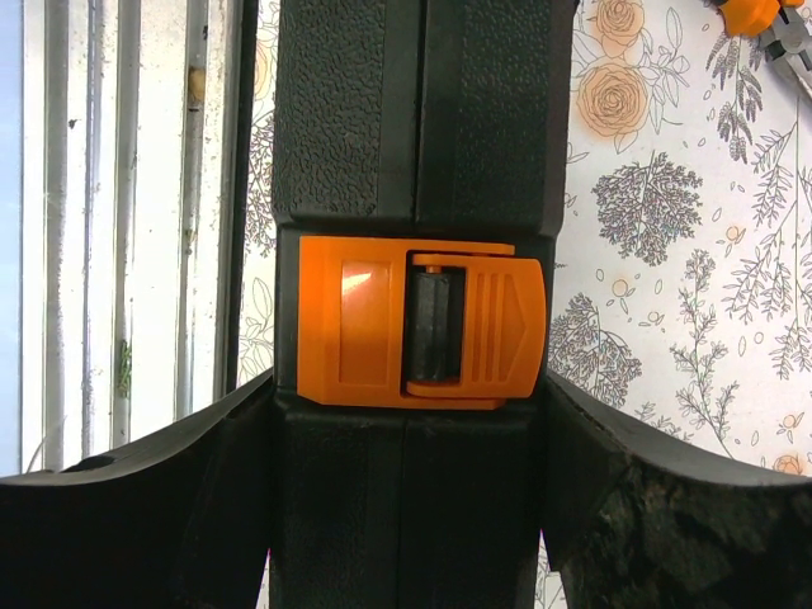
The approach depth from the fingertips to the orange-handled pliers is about 18.5 cm.
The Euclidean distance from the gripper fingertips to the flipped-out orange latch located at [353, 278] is 5.3 cm.
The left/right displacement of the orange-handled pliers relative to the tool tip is 19.4 cm right.
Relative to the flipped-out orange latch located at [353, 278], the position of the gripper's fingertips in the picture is lower.
